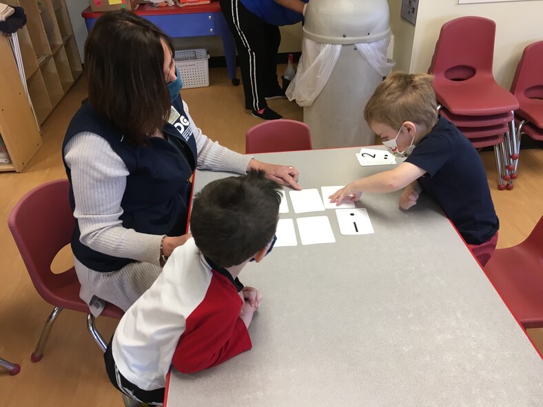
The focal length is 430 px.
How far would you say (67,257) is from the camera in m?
2.16

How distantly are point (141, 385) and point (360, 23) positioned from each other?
2.04m

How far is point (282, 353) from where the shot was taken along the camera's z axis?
89 centimetres

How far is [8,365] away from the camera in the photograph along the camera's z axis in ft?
5.28

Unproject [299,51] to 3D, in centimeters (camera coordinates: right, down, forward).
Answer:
(28, -151, 434)

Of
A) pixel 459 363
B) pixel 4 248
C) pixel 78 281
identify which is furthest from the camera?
pixel 4 248

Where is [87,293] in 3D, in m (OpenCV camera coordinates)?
(-0.56, 0.27, 1.32)

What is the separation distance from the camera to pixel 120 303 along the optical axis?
1.33 meters

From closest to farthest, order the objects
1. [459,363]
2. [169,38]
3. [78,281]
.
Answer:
1. [459,363]
2. [169,38]
3. [78,281]

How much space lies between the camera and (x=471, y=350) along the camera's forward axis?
0.88 metres

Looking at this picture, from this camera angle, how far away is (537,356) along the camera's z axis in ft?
2.83

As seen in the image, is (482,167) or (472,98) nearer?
(482,167)

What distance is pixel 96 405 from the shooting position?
60.2 inches

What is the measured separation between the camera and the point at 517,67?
2.57m

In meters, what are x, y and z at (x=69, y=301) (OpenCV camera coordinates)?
(-0.64, 0.31, 1.38)

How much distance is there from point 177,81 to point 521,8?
2.26m

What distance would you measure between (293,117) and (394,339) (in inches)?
108

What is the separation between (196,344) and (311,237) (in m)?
0.49

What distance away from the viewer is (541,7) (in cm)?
249

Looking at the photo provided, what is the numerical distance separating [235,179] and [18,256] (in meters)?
1.85

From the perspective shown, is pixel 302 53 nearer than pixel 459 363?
No

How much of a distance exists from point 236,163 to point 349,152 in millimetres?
416
